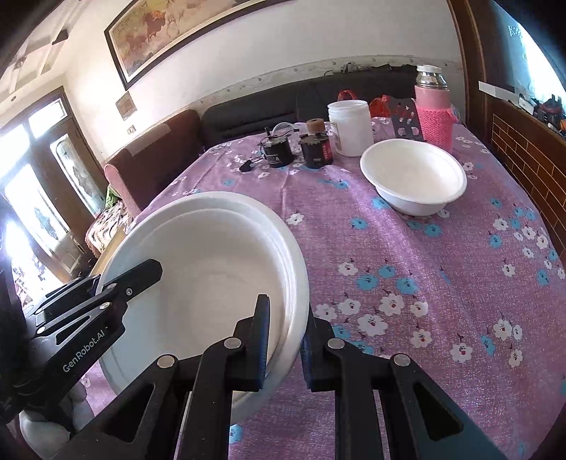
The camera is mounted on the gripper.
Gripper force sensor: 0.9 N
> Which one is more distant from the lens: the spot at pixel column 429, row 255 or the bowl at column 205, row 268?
spot at pixel column 429, row 255
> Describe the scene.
A black gripper holds a white bowl up over a table covered in a purple cloth with white and blue flowers. Another white bowl sits further back, near a white container, two small dark jars and a pink flask. Behind the table are a dark padded seat, a framed picture on the wall and bright windows.
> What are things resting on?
A table with a purple floral cloth
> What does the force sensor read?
0.9 N
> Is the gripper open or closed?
Closed on a bowl's rim
